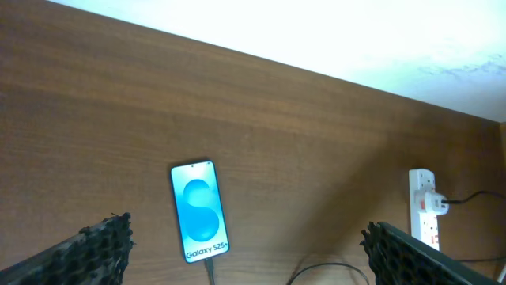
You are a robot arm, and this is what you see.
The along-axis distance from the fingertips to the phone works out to 24.9 cm.
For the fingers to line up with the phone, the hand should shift 8.5 cm left.
